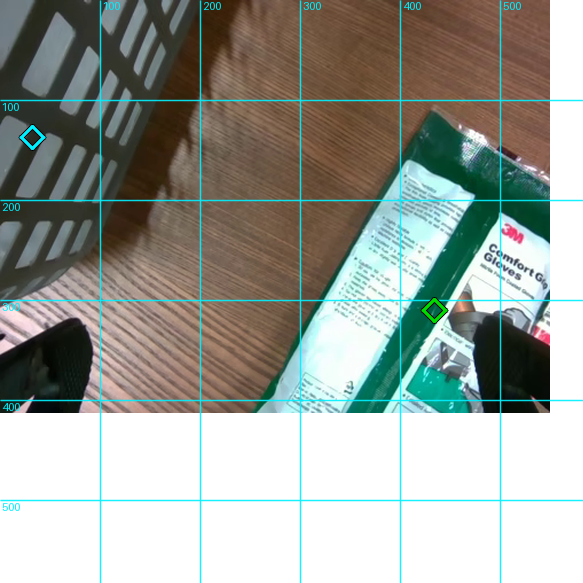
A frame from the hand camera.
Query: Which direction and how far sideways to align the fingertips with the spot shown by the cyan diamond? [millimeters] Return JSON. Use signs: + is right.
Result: {"right_mm": -91}
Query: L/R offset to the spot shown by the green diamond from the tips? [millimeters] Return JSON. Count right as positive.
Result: {"right_mm": 97}
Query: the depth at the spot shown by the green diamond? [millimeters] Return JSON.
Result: {"result_mm": 241}
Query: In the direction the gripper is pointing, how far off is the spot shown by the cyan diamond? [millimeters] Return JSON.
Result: {"result_mm": 60}
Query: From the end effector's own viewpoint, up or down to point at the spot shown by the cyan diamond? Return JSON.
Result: {"result": "up"}
